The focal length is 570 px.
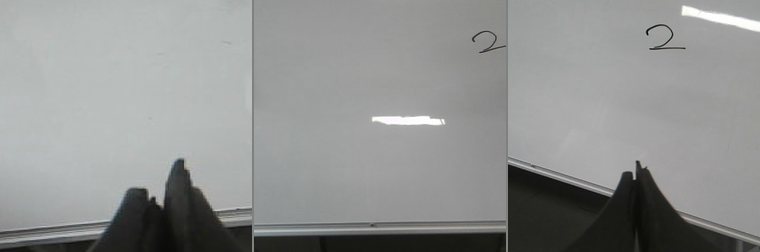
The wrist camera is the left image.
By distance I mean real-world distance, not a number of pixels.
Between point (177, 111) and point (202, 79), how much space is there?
0.110 ft

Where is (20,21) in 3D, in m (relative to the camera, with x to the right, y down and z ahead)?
(-0.073, -0.072, 0.402)

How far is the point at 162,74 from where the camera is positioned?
1.366 feet

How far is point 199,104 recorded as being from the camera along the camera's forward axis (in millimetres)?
428

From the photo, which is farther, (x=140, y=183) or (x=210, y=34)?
(x=140, y=183)

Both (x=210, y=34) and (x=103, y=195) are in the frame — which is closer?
(x=210, y=34)

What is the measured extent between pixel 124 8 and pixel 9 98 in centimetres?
11.5

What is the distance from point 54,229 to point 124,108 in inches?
5.49

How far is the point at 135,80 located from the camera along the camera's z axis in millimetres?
421

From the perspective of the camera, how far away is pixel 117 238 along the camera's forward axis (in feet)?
0.33

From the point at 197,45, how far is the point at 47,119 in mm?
130

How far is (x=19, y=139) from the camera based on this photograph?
1.500 feet

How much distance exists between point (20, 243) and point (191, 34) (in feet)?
0.81

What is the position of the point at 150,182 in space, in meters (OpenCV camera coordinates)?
(0.020, 0.046, 0.473)

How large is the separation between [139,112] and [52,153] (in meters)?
0.08

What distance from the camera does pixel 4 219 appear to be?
1.662 feet

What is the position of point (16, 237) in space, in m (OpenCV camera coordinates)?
(-0.094, 0.097, 0.516)

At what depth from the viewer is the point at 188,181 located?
0.12m

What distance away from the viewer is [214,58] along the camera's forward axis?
406 mm

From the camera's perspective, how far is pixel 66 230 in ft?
1.66
